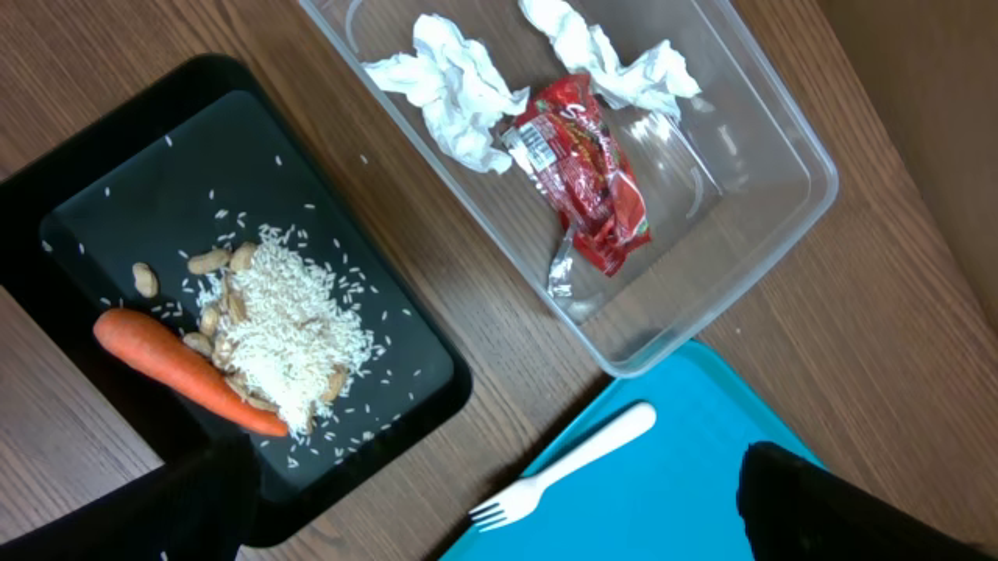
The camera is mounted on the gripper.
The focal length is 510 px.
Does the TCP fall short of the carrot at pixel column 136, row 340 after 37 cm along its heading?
No
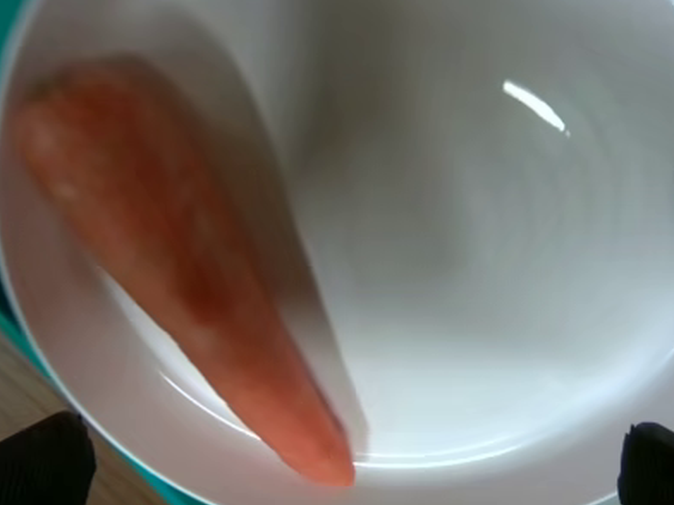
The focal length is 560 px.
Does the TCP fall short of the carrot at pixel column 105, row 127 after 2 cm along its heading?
Yes
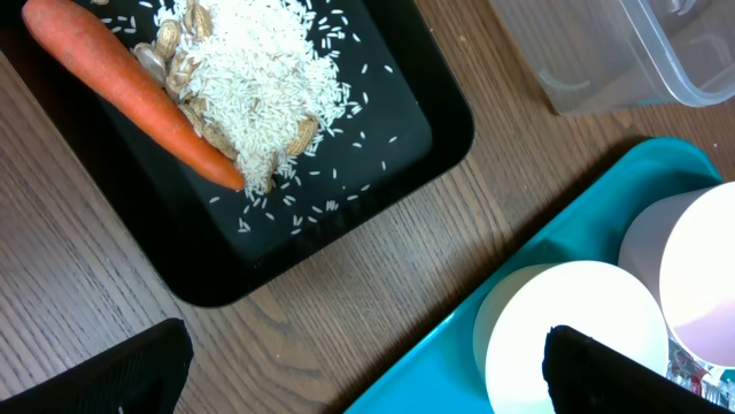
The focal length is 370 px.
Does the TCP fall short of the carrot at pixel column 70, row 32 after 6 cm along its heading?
Yes
